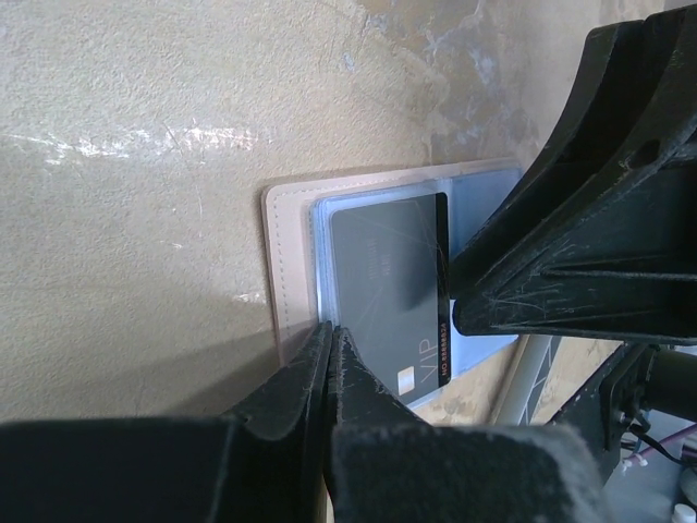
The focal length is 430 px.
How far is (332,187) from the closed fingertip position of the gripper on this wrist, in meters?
0.052

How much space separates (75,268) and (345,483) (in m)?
0.099

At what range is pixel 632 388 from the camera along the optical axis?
40.2 cm

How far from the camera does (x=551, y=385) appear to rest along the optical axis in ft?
1.007

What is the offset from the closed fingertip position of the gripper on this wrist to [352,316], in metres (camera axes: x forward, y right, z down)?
(0.006, 0.007, -0.006)

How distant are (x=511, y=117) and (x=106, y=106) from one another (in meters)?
0.192

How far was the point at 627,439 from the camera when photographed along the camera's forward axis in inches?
17.61

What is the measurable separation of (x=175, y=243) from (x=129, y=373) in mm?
37

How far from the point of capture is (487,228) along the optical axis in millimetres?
170

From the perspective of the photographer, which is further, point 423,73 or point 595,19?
point 595,19

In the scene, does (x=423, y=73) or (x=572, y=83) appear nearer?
(x=423, y=73)

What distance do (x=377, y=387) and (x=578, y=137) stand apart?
129 mm

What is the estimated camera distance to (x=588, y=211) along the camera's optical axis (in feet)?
0.432

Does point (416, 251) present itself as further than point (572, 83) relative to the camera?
No

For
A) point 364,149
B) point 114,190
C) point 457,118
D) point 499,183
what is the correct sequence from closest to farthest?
1. point 114,190
2. point 364,149
3. point 457,118
4. point 499,183

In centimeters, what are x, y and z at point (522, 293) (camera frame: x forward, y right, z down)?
(14.9, 5.9, 1.0)

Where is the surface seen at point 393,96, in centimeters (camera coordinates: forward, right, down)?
(16.5, 1.5, -6.6)

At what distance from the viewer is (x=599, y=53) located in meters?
0.156

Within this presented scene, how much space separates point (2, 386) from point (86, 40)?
3.22 inches

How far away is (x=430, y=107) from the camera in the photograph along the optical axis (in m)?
0.180

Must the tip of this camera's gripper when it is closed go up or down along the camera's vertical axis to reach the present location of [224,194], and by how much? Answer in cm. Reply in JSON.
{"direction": "up", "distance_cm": 4.5}

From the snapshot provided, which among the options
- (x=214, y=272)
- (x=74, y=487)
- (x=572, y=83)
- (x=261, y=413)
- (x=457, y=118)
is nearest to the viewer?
(x=74, y=487)

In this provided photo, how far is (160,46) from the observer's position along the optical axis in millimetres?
108

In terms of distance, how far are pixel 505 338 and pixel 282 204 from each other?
155 millimetres

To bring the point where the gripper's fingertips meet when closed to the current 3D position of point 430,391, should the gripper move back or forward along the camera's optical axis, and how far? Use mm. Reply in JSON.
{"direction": "forward", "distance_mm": 37}

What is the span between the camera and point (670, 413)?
0.400 meters

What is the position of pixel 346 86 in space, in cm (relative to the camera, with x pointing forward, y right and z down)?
(14.9, -0.3, -6.3)
